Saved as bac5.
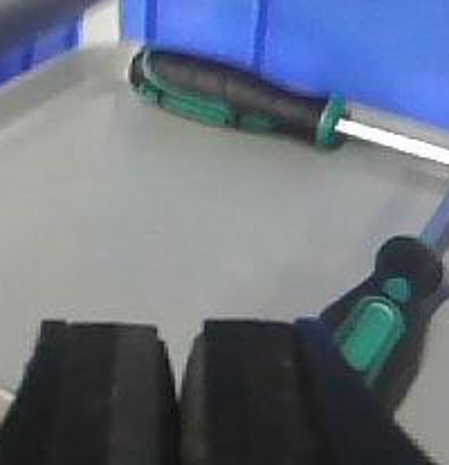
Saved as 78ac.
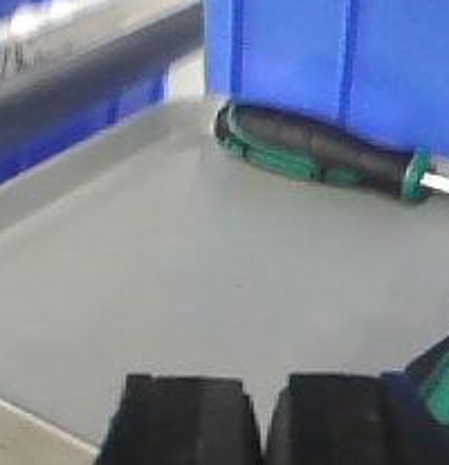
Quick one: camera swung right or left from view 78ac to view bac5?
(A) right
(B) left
A

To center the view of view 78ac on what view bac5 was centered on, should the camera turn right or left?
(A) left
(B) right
B

